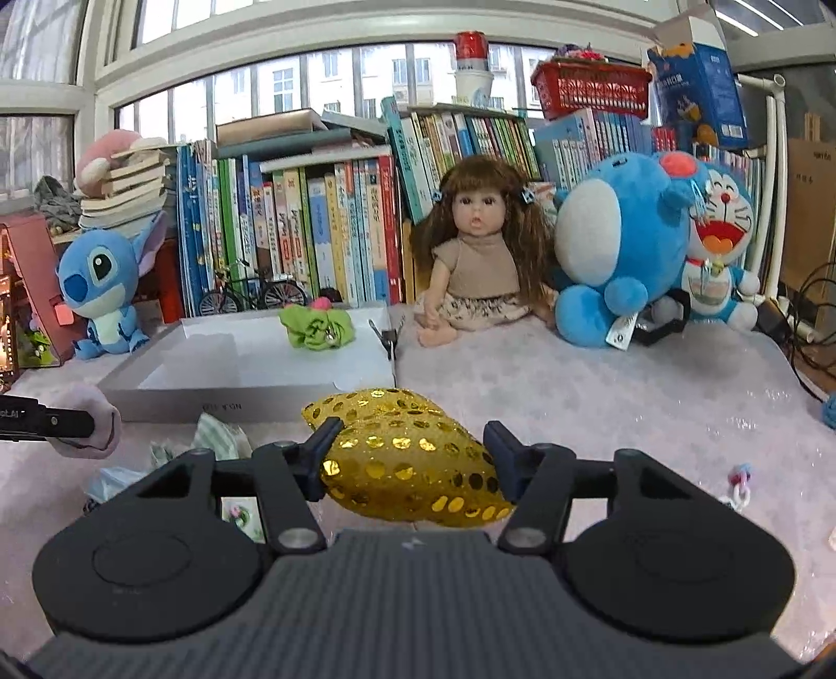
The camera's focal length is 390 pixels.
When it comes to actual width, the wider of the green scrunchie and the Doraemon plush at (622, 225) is the Doraemon plush.
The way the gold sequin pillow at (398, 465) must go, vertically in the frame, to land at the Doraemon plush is up.
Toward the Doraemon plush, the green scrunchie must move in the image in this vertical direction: up.
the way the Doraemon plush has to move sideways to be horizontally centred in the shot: left.
